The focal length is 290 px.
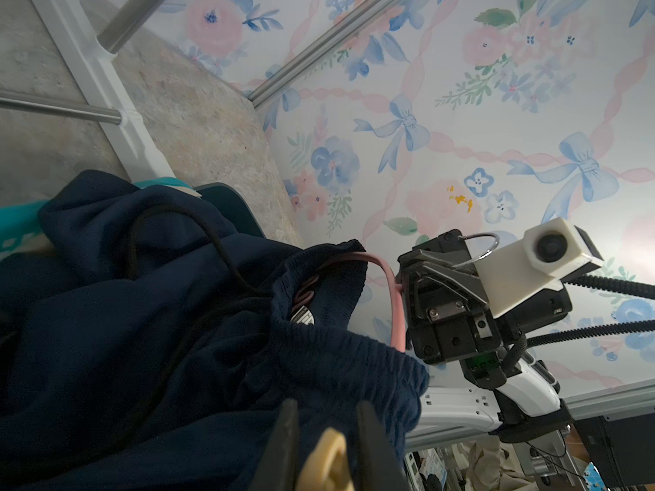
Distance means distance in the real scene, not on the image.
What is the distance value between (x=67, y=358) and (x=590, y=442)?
3.652 feet

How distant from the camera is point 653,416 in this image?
69.2cm

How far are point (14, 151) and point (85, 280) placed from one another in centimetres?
21.8

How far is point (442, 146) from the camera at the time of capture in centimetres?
72.5

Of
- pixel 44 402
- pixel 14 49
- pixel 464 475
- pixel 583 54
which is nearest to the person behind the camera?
pixel 44 402

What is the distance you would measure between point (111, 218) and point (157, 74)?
44.8 centimetres

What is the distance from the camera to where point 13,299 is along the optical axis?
0.164 m

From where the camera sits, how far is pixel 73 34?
1.227 ft

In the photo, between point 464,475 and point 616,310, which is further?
point 464,475

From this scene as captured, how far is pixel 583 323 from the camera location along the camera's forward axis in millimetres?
644

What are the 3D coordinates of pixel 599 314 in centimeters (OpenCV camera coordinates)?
(60.7, 14.5, 63.3)

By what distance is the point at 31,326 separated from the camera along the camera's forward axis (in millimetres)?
146

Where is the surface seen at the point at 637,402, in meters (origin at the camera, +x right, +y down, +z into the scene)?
(0.687, 0.326, 0.625)

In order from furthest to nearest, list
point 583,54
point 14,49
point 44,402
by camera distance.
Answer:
1. point 583,54
2. point 14,49
3. point 44,402

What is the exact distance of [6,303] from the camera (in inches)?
6.36

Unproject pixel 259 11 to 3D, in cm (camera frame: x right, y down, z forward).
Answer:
(-15.1, -48.5, 65.6)

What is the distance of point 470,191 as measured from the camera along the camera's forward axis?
70.7 centimetres

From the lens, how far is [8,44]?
33.2 centimetres

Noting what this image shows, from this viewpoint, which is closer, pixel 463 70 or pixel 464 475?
pixel 463 70

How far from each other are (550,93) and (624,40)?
146mm

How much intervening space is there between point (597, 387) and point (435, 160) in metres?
0.620

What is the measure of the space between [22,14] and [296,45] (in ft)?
1.849

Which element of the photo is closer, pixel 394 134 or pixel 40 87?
pixel 40 87
